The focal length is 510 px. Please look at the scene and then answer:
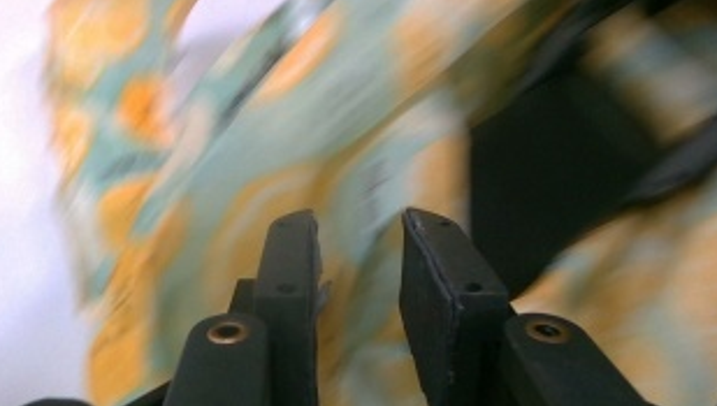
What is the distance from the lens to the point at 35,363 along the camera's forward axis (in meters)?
0.156

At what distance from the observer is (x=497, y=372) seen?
7.8 centimetres

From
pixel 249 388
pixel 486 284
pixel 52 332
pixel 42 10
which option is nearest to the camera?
pixel 249 388

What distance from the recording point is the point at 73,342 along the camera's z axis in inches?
6.39

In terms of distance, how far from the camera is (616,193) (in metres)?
0.179

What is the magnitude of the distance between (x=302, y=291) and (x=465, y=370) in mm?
28

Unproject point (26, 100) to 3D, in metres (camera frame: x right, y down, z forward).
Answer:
(-0.157, -0.048, 0.225)

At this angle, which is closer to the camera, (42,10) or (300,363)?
(300,363)

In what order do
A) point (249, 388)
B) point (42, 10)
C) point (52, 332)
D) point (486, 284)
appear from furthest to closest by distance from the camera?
point (42, 10) → point (52, 332) → point (486, 284) → point (249, 388)

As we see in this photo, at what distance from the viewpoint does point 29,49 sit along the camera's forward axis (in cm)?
24.6

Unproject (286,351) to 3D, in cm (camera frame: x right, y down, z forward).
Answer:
(-1.1, 2.2, 7.4)

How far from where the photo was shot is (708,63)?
0.181m

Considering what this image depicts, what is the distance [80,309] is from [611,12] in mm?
216

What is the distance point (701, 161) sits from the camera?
175 mm

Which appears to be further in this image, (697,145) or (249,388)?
(697,145)

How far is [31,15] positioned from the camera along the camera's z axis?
263 millimetres

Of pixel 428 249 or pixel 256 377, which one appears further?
pixel 428 249

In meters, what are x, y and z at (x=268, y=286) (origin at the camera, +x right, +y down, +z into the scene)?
(-0.014, 0.013, 0.076)

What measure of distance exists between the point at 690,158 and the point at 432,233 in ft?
0.406

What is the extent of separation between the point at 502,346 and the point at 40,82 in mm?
251

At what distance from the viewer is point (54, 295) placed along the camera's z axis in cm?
17.1
